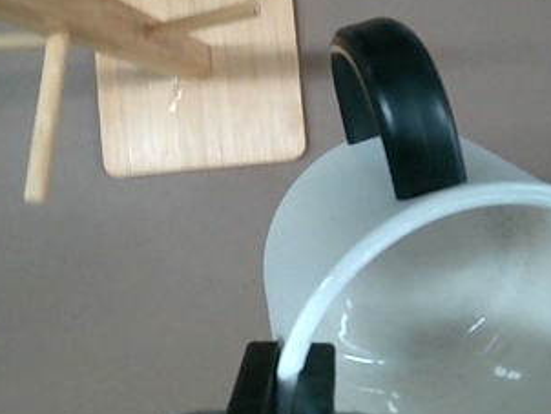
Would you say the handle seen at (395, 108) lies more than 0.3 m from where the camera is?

no

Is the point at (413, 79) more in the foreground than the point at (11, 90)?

yes

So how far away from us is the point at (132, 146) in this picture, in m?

0.57 m

